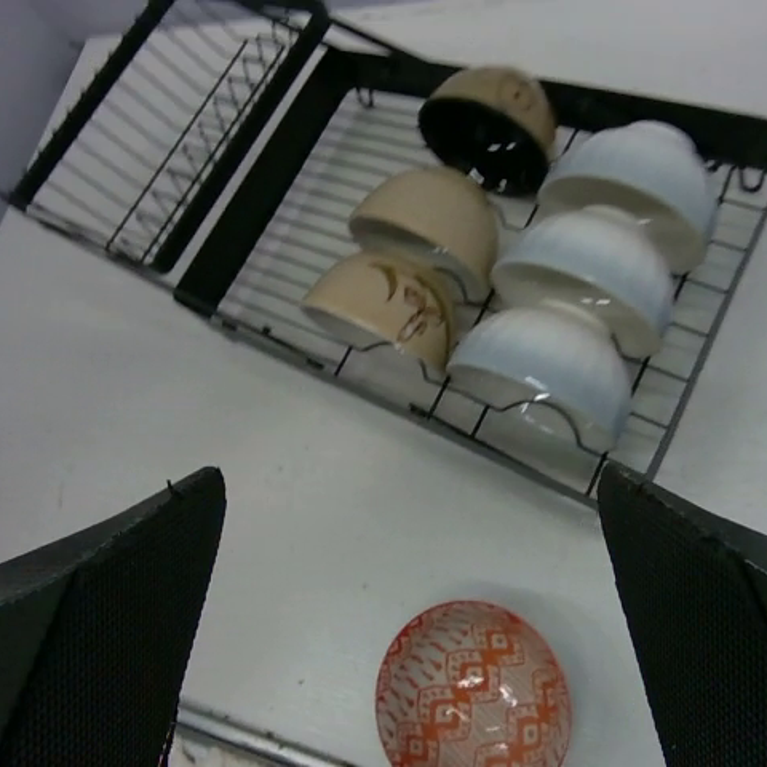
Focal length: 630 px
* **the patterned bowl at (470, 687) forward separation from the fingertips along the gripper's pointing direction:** 3.2 centimetres.
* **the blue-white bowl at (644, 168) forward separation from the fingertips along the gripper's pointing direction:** 26.4 centimetres.
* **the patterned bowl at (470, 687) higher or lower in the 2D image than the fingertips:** Lower.
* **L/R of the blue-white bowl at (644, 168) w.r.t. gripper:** Right.
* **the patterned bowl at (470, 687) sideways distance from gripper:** Right: 3.6 centimetres.
